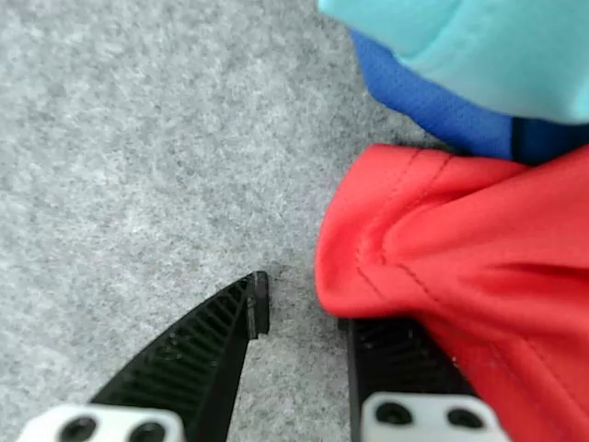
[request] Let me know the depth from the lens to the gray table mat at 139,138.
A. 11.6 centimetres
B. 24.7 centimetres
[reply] A
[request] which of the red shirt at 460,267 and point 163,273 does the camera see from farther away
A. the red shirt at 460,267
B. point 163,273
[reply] B
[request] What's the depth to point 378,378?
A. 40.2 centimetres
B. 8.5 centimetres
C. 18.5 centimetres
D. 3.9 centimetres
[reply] B
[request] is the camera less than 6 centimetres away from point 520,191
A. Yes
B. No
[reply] B
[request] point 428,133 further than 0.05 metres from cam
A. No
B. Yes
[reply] B
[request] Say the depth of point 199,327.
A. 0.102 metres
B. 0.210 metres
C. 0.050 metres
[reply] A
